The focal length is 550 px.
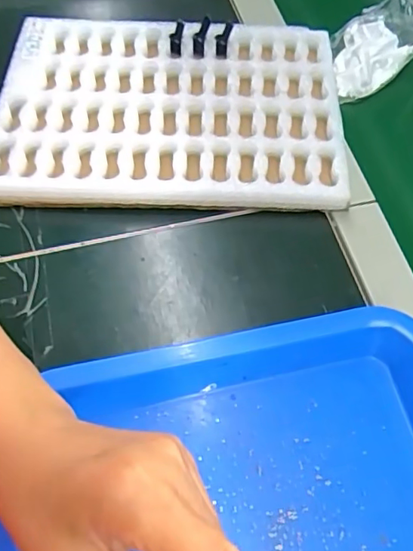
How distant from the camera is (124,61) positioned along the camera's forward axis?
45.3 centimetres

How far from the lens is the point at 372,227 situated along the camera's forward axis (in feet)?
1.38

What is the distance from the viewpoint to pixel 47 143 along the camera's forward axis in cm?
41.7

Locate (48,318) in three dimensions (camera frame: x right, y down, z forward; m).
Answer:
(-0.105, 0.029, 0.369)

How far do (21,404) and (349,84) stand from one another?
0.38 m

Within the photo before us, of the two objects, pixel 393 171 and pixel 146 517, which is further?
pixel 393 171

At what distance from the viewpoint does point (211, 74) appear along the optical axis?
45.6 centimetres

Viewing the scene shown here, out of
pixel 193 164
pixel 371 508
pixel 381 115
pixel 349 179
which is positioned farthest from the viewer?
pixel 381 115

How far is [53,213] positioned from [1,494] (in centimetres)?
23.2

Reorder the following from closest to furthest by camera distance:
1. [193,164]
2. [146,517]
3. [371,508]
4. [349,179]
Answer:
1. [146,517]
2. [371,508]
3. [349,179]
4. [193,164]

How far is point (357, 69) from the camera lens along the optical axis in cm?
46.8

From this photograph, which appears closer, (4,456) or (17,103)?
(4,456)

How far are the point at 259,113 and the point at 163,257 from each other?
5.63 inches

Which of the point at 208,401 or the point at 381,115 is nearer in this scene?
the point at 208,401

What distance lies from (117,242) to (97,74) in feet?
0.53

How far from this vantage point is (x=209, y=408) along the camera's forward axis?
34.1cm

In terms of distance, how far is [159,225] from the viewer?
40.8 centimetres

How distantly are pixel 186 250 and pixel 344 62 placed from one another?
0.789 feet

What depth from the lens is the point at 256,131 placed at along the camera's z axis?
0.42 meters

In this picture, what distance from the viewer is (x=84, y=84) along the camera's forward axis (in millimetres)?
441

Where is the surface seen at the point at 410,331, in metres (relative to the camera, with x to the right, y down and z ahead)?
(0.127, 0.035, 0.339)

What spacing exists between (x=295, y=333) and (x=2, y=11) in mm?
453

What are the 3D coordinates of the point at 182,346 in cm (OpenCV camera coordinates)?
(-1.4, 4.2, 33.2)
